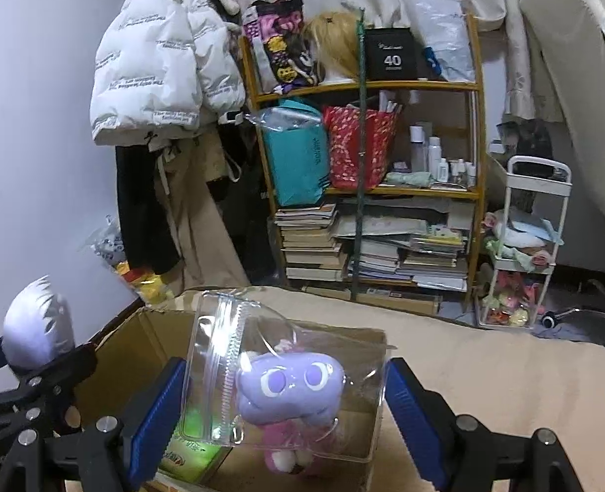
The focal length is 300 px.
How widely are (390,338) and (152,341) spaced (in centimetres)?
28.5

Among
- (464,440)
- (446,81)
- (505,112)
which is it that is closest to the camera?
(464,440)

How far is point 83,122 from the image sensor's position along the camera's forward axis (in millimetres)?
867

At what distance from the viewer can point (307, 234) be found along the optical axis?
1.022 m

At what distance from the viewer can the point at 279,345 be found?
0.390ft

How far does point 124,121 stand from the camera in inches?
22.28

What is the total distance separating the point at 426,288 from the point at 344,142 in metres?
0.562

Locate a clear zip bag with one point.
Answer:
(289, 373)

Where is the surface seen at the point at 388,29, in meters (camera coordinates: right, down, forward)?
(0.250, -0.626, 0.682)

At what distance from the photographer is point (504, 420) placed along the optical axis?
219 millimetres

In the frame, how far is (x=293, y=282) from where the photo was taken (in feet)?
3.766

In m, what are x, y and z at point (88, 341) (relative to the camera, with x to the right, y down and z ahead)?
(-0.860, 0.361, 0.955)

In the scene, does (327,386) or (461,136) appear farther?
(461,136)

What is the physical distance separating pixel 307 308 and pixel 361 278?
23.90 inches

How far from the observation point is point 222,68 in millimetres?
744

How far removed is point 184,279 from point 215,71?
0.731m

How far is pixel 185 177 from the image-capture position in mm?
939

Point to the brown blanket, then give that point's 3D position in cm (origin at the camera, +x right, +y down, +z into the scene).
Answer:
(535,398), at (26.2, 15.5, 22.9)

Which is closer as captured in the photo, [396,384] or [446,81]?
[396,384]
